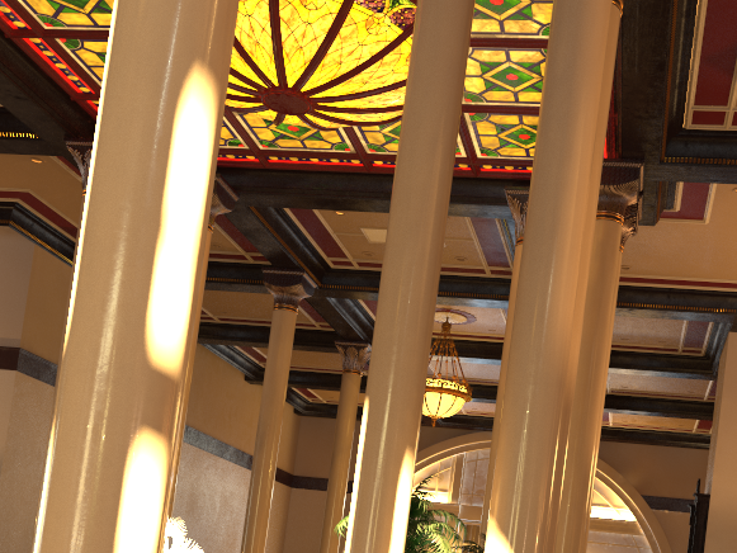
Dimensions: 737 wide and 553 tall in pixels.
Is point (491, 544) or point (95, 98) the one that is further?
point (95, 98)

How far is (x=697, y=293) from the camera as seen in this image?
15995mm

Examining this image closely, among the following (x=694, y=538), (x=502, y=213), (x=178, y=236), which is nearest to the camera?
(x=178, y=236)

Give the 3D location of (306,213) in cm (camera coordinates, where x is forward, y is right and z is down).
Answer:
(1524, -83, -78)

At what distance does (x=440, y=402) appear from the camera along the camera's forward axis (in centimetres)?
1832

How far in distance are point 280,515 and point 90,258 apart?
85.1 ft

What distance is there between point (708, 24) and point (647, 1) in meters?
1.03

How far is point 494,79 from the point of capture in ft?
36.0

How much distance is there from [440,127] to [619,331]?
40.9 feet

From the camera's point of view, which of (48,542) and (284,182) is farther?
(284,182)

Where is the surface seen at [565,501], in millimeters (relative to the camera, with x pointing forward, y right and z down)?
(10691, 1966, 2174)

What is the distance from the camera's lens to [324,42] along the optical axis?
9.85m

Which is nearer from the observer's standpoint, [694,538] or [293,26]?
[293,26]

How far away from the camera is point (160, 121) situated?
130 inches

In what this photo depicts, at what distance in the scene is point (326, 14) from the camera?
966 cm

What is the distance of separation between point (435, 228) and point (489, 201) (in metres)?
6.50

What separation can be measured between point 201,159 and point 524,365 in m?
3.37

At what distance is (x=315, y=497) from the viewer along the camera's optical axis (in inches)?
1138

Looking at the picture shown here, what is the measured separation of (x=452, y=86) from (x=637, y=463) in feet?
72.1

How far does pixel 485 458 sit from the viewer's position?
28096mm

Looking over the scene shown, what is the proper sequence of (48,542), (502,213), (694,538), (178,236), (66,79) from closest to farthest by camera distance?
1. (48,542)
2. (178,236)
3. (66,79)
4. (502,213)
5. (694,538)

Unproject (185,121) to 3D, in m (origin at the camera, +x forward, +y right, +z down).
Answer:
(3.34, -0.52, -0.42)

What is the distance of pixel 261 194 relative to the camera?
1388 cm
